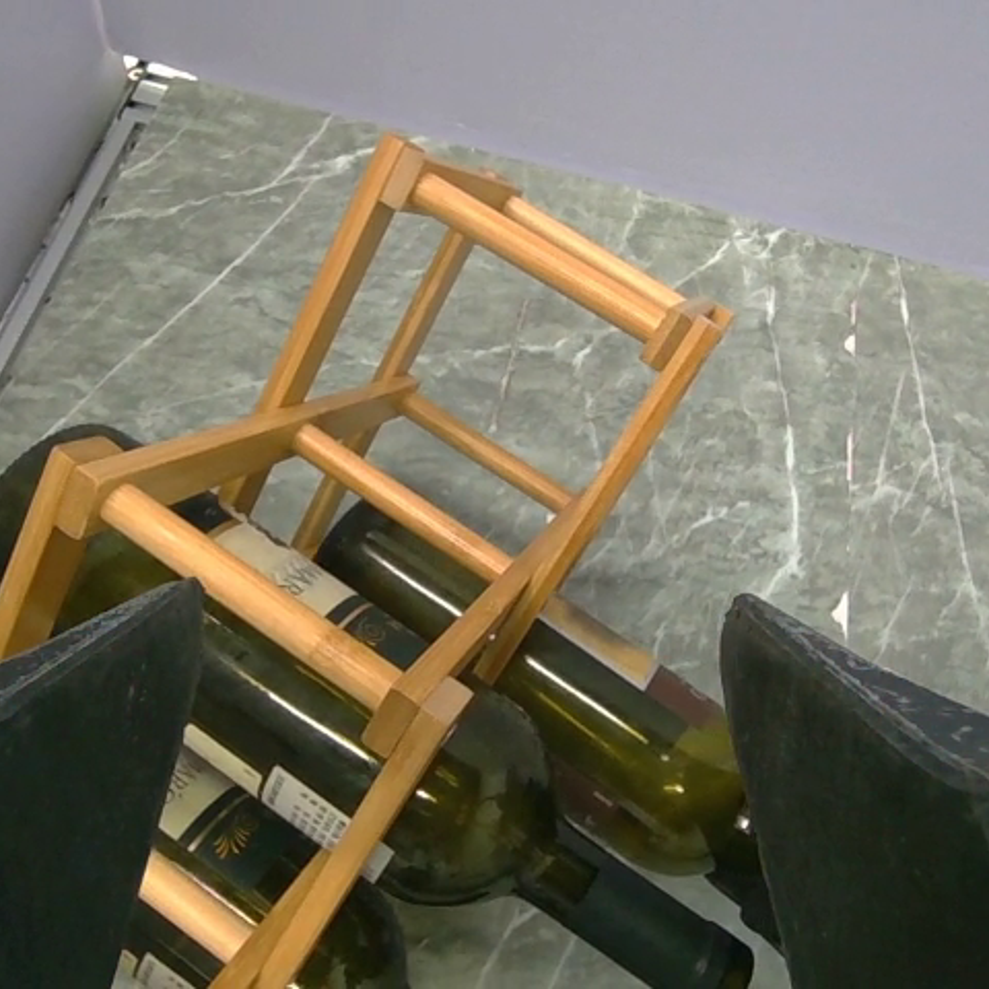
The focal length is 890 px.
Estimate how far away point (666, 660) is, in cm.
49.1
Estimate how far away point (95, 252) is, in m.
0.556
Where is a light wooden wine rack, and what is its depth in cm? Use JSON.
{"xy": [108, 485], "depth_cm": 23.8}
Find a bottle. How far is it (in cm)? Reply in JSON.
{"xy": [483, 843], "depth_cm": 28.2}
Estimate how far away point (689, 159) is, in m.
0.614
